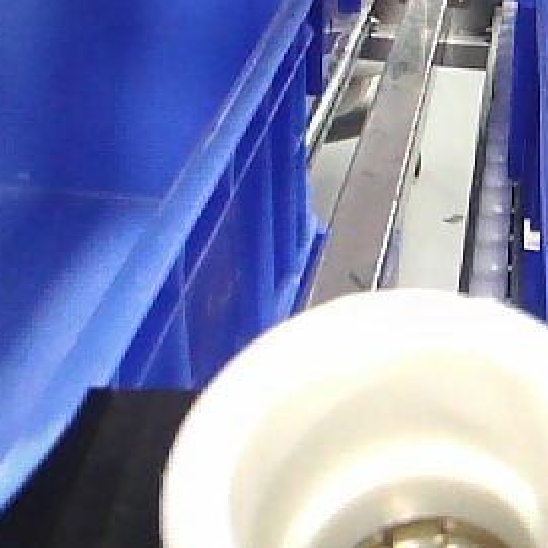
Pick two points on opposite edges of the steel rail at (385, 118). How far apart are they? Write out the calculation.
Real size ≈ 4.0 cm
Edge pixels: (367, 113), (418, 127)
Size in the image = √((418 - 367)² + (127 - 113)²) = 53 px
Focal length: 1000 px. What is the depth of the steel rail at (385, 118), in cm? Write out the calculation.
Distance = focal length · real size / size in the image = 1000 · 4.0 / 53 = 75.5 cm
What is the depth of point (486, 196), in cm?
63.1
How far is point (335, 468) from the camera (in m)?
0.10
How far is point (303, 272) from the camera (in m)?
0.59
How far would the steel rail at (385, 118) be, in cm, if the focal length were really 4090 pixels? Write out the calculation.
Distance = focal length · real size / size in the image = 4090 · 4.0 / 53 = 308.7 cm
